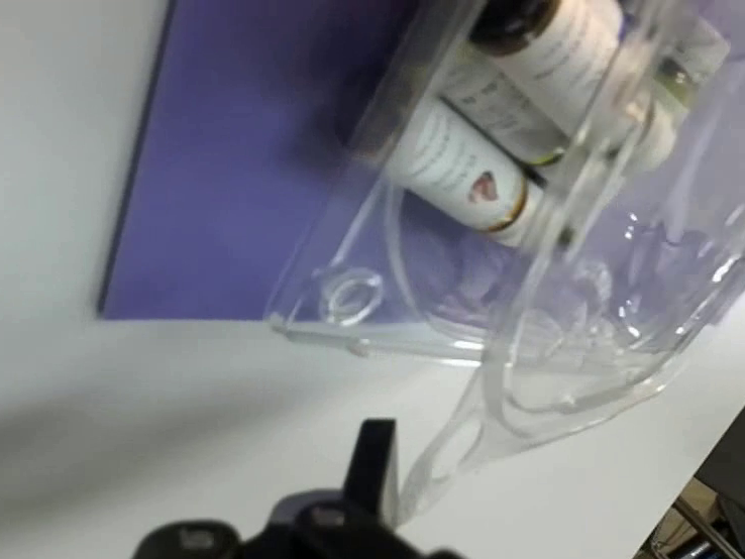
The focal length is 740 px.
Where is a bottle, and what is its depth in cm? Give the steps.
Position in the image: (449, 164)
Endpoints: (445, 213), (490, 140)
Span in pixels = √((490 − 445)² + (213 − 140)²) = 86 px
Physical span ≈ 2.3 cm
Distance = focal length × physical span ÷ span in pixels = 740 × 2.3 ÷ 86 = 19.8 cm
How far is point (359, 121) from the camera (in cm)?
19.8
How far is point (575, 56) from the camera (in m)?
0.166
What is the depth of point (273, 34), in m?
0.170
